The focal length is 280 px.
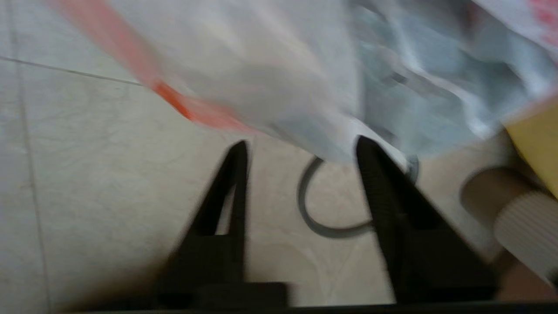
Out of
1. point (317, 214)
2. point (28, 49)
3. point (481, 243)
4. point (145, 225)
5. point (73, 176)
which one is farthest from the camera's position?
point (481, 243)

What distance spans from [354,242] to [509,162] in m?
0.402

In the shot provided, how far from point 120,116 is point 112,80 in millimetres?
50

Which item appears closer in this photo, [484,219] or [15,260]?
[15,260]

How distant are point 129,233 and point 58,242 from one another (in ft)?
0.360

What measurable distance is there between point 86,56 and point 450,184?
0.722m

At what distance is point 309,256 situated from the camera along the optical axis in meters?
0.652

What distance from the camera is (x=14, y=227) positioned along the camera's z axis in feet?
1.438

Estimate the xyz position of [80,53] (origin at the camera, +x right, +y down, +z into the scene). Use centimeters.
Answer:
(-24.1, -12.9, 34.1)

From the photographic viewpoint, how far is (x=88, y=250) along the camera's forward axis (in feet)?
1.614

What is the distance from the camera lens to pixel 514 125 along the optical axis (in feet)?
1.751

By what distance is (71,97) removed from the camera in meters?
0.363

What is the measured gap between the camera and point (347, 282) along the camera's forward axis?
29.67 inches

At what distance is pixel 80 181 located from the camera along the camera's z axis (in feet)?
1.396

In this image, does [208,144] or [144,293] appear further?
[144,293]

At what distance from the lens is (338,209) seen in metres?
0.593

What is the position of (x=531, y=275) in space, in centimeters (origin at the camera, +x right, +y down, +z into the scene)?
(73.8, 33.6, 82.1)

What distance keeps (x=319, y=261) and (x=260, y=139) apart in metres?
0.366

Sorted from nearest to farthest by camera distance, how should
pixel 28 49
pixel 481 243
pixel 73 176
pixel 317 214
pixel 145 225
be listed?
pixel 28 49 < pixel 73 176 < pixel 145 225 < pixel 317 214 < pixel 481 243

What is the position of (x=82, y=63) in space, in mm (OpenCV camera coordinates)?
(-243, -119, 347)

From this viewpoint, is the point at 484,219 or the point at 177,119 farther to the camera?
the point at 484,219

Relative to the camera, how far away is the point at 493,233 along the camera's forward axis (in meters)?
0.606
